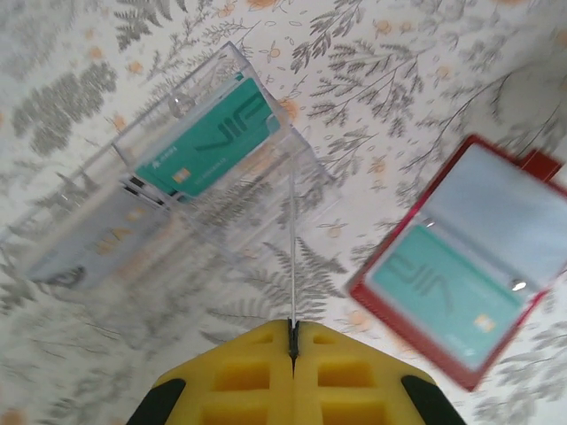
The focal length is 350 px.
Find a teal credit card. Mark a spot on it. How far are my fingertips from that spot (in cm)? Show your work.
Where the fingertips would meet: pixel (293, 339), depth: about 9.4 cm
Teal credit card: pixel (430, 281), depth: about 24.3 cm
Ahead = object depth - fingertip depth = 24.3 - 9.4 = 14.9 cm
Right of the fingertips: about 10.0 cm
Down from the fingertips: about 1.4 cm
Straight-line distance = sqrt(ahead^2 + right^2 + down^2) = sqrt(14.9^2 + 10.0^2 + 1.4^2) = 18.0 cm
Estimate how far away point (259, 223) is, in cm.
28.9
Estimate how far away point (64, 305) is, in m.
0.312
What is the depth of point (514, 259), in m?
0.235
